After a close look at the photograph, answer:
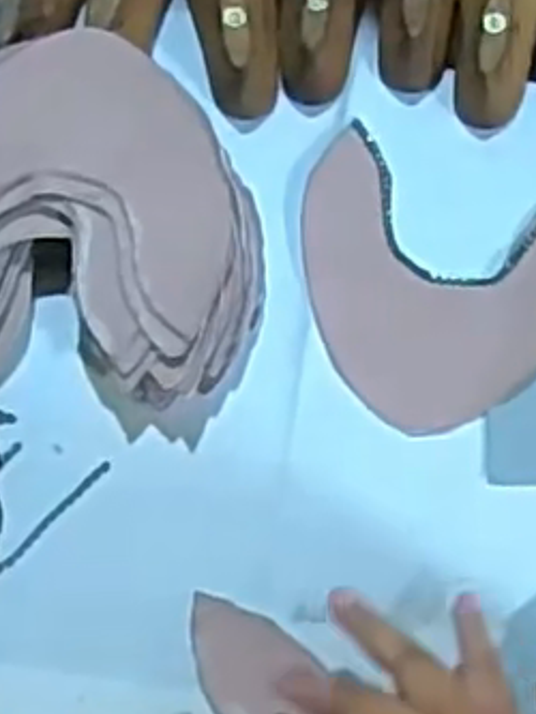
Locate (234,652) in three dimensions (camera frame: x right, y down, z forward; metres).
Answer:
(-0.014, 0.134, 0.603)

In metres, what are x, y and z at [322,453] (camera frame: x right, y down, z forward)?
(0.028, 0.048, 0.644)

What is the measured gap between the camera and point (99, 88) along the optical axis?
2.158ft

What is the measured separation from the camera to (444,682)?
51.6 centimetres

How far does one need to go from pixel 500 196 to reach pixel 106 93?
22.5 centimetres

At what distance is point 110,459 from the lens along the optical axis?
2.114 feet

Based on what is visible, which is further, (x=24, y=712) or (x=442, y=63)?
(x=442, y=63)

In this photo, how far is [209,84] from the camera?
74.0cm

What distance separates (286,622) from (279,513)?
0.053m

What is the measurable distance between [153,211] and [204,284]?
0.156 feet

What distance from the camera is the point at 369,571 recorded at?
2.030 feet

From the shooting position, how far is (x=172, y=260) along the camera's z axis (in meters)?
0.635

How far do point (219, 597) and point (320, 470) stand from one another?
7.8 centimetres

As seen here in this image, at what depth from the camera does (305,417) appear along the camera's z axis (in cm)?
65.1

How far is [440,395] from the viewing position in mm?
655

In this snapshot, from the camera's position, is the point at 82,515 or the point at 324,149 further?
the point at 324,149

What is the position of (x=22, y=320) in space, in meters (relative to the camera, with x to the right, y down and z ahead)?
(-0.126, -0.020, 0.664)

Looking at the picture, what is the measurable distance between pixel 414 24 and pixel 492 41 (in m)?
0.046

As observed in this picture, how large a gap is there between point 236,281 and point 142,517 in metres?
0.123

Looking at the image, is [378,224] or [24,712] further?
[378,224]

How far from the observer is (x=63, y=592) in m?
0.620
